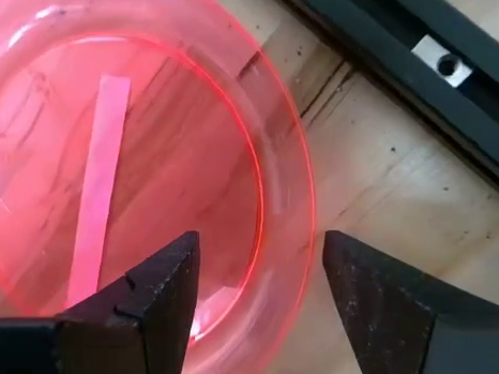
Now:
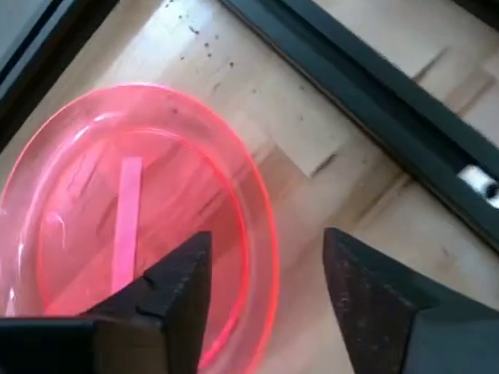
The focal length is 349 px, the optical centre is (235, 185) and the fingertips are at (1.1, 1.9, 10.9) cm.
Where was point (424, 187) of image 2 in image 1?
[370, 73]
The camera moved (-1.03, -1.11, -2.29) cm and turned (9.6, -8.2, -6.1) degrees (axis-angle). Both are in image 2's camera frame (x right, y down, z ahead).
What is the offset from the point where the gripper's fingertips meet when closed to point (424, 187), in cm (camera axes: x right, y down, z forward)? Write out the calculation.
In image 1: (370, 73)
Lens distortion: small
Corrected for the turn = (370, 73) rotated by (-9.6, 8.2, 6.1) degrees = (434, 147)
Shift in y = 147 − 187 = -40 px
Pixels from centre = 147 − 185 = -38 px
Depth = (focal length × move down − pixels from centre × move ahead) / shift = (349 × (-1.11) − (-38) × (-2.29)) / (-40) = (-387.39 − 87.02) / (-40) = -474.41 / (-40) = 11.9 cm
Right of the camera = (x − centre x) × depth / focal length = (424 − 235) × 11.9 / 349 = 6.4 cm
Down from the camera = (y − centre y) × depth / focal length = (187 − 185) × 11.9 / 349 = 0.1 cm
From the fingertips = (right, down, depth) − fingertips = (6.4, 0.1, 11.9) − (1.1, 1.9, 10.9) = (5.3, -1.8, 1.0) cm
Is that point where the fingertips would close? no
